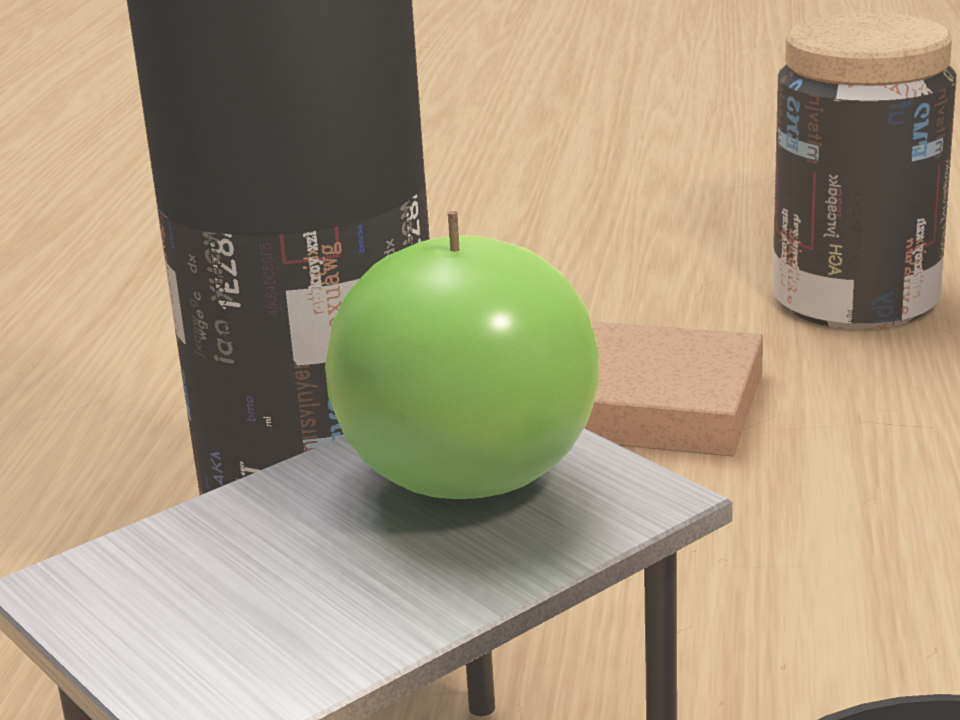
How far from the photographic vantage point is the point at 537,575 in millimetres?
405

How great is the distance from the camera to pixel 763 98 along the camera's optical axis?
111.9cm

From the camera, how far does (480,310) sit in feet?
1.33

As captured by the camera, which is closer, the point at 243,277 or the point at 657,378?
the point at 243,277

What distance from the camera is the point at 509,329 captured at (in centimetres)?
40.4

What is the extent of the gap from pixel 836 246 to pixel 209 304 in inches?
13.70

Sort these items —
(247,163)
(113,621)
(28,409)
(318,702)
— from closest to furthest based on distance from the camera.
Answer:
(318,702)
(113,621)
(247,163)
(28,409)

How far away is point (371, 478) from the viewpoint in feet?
1.49

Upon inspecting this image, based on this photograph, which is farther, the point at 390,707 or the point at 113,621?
the point at 390,707

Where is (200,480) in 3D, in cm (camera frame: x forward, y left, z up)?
(56.9, 9.6, -4.2)

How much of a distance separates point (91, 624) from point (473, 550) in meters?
0.10

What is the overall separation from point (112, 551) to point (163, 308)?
1.430ft

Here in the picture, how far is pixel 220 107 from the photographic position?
0.49m

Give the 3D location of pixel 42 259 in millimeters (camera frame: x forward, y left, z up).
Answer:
(921, 244, 56)

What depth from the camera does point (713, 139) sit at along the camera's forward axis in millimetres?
1047

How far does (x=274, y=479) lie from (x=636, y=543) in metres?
0.10

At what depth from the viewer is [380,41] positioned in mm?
494

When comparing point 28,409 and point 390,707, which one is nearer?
point 390,707

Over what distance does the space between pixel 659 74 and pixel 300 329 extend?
721 mm

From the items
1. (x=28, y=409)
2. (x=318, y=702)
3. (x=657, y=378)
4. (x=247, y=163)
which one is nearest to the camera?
(x=318, y=702)

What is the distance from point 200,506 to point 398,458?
2.52 inches

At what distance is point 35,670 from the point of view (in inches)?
22.43

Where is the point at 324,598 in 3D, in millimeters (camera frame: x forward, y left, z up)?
(401, 38, -58)
